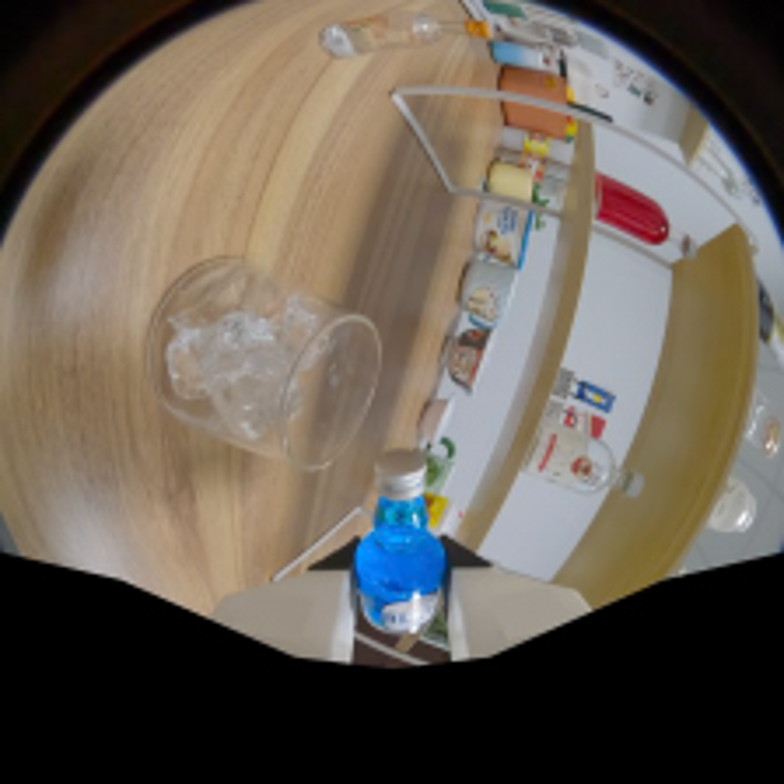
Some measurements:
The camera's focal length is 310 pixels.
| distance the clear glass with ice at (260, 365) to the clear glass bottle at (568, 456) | 17.0 centimeters |
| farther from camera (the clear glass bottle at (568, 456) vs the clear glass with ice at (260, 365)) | the clear glass bottle |
